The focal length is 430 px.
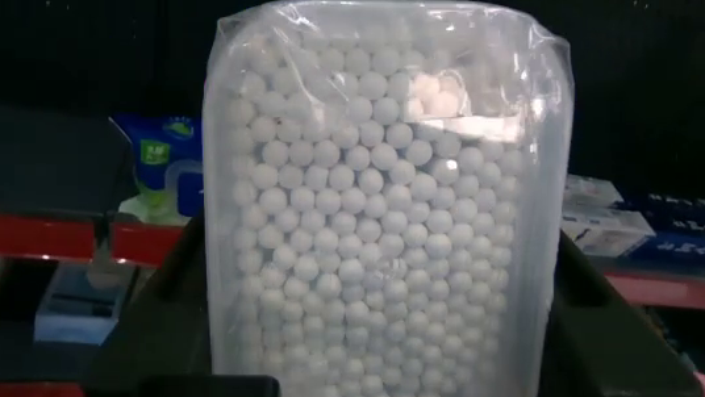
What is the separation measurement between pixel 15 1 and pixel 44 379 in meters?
0.54

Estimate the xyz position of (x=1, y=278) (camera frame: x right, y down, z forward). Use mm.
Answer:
(-582, 132, 685)

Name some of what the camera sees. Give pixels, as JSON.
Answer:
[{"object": "clear tub", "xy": [384, 179]}]

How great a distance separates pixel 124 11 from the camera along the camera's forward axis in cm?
53.5

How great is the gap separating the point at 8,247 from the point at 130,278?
1.328 feet

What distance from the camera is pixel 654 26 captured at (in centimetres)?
67.4

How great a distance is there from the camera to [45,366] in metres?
0.64

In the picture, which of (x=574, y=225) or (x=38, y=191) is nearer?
(x=38, y=191)

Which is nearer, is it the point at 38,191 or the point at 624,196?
the point at 38,191

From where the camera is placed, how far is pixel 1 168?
0.36 metres

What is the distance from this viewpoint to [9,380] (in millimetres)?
617

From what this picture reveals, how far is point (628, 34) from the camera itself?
67.7 cm

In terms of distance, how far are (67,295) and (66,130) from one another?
38.4 centimetres

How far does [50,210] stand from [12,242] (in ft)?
0.13

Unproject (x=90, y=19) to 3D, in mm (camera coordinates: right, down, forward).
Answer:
(-339, -232, 534)

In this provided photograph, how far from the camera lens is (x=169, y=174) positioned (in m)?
0.33

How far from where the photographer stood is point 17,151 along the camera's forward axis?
38.1 centimetres

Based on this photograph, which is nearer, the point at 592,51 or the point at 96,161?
the point at 96,161
